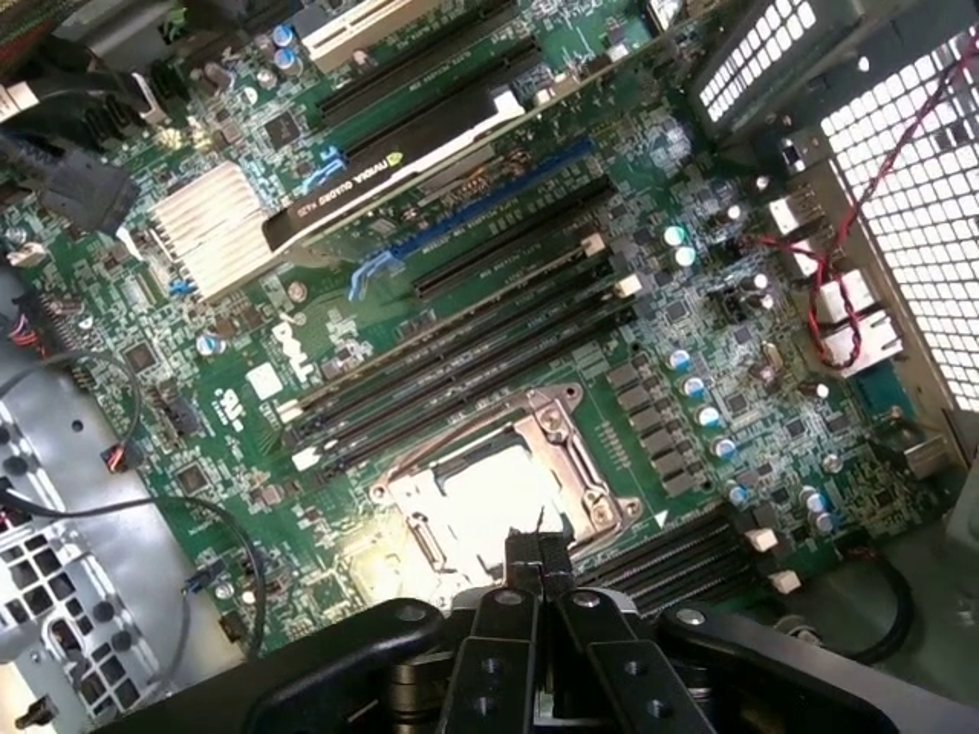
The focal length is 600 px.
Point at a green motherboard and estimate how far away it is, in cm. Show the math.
Pixel: (586, 355)
Edges: (148, 487), (759, 194)
Span in the image = sqrt((759 - 148)^2 + (487 - 194)^2) = 678 px
Actual span ≈ 29.5 cm
Depth = focal length * actual span / span in the image = 600 * 29.5 / 678 = 26.1 cm
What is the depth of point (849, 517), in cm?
25.4
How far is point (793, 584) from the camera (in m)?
0.239
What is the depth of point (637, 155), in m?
0.244
